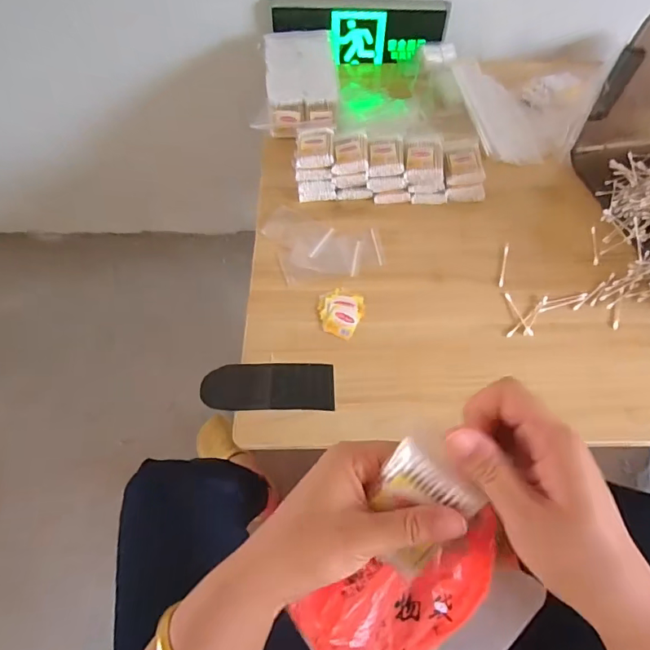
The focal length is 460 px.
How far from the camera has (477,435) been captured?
0.249 meters

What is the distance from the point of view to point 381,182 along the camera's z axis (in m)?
0.713

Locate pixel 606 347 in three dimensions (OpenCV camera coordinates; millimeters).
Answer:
(378, 31, 612)

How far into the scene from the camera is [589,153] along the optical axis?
2.541ft

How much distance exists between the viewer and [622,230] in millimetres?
692

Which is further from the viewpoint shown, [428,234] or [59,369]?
[59,369]

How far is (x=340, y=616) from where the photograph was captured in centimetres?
70.0

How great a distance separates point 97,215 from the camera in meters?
1.446

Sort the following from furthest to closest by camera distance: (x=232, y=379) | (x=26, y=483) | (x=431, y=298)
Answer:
(x=26, y=483) > (x=431, y=298) > (x=232, y=379)

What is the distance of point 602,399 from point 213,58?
157.3cm

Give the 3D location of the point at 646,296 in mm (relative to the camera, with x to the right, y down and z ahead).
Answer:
(449, -40, 634)

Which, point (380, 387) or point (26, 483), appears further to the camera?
point (26, 483)

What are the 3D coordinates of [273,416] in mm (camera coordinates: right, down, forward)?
(-63, 113, 573)

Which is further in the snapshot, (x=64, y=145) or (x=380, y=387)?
(x=64, y=145)

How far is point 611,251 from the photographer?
0.681m

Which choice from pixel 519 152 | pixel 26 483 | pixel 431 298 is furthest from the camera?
pixel 26 483

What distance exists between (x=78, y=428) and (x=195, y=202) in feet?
2.804

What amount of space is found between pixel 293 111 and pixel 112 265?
846 mm

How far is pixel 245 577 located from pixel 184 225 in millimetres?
1562

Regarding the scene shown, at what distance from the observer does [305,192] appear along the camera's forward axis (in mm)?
733

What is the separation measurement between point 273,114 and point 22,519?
1.128 m

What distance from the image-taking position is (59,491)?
122.6cm

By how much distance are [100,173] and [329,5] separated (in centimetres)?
91.8
